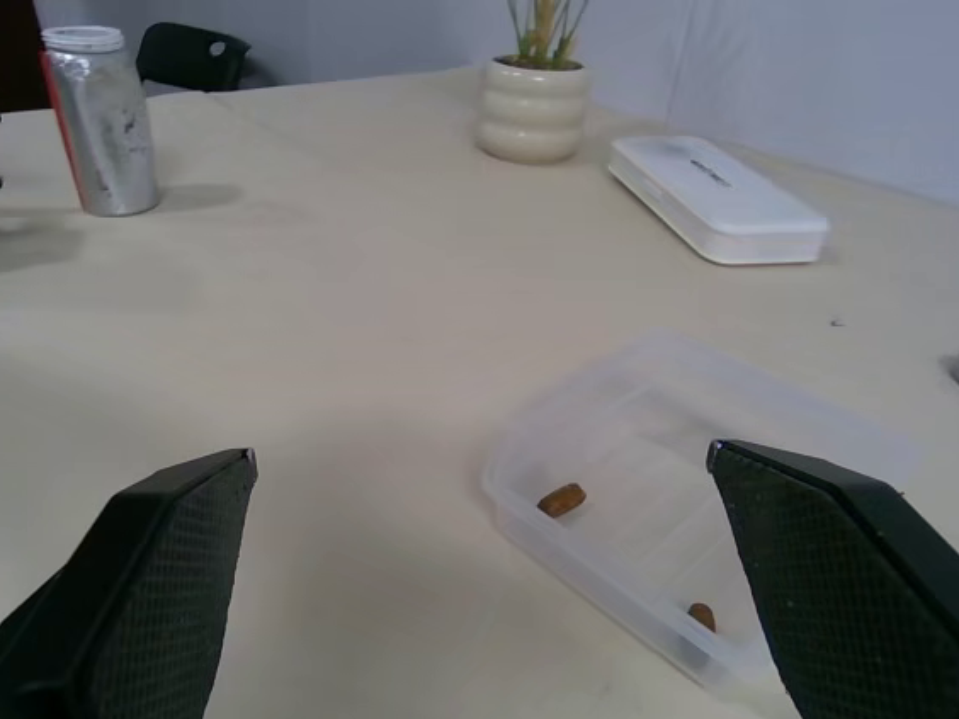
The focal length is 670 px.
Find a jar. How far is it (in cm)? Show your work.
Position in the image: (99, 123)
Endpoints: (60, 130), (147, 105)
Apparent size = sqrt((147 - 60)^2 + (130 - 105)^2) = 91 px
Actual size: about 5.4 cm
Distance = focal length * actual size / apparent size = 670 * 5.4 / 91 = 39.8 cm
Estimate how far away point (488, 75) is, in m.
0.56
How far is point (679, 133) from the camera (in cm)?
71.6
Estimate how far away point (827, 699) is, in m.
0.07
